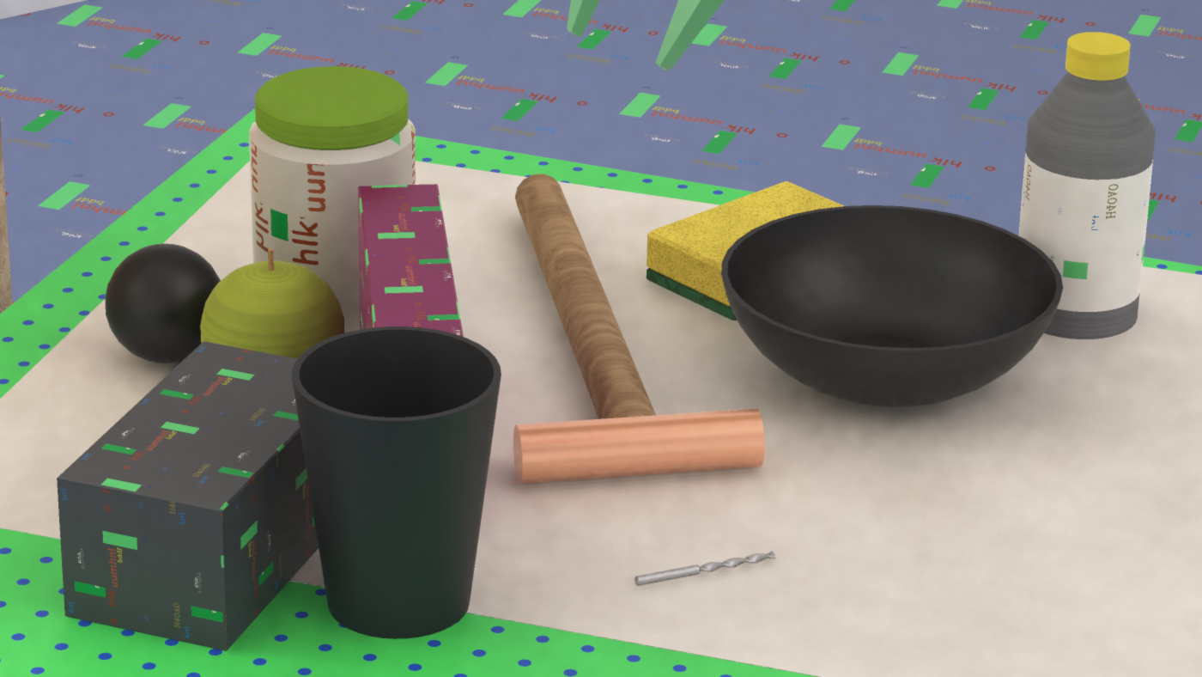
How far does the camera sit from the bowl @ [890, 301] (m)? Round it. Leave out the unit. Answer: 1.7
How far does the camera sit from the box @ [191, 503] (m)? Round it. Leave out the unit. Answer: 1.4
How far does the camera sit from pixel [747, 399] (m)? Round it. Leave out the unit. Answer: 1.6
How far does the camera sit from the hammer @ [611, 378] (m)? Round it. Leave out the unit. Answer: 1.6
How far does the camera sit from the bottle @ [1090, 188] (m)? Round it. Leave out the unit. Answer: 1.6
